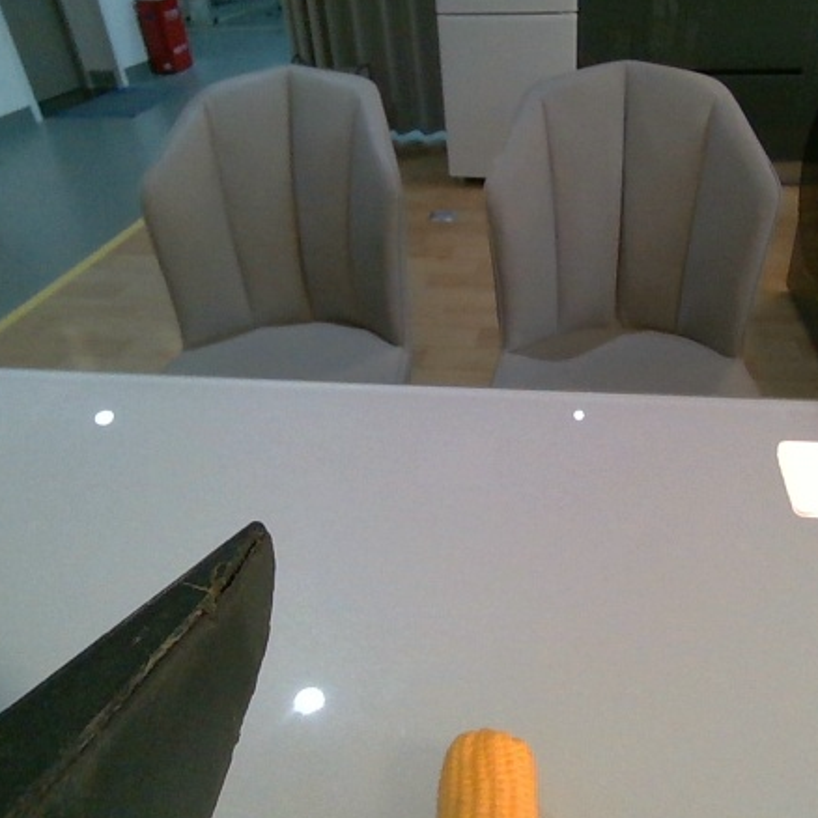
<question>Estimate how much forward motion is left before the fingertips draw level with the corn.</question>
<answer>14.3 centimetres.</answer>
<question>to point at the corn how must the gripper move in left right and up down</question>
<answer>Left: 2.2 centimetres, down: 27.3 centimetres.</answer>
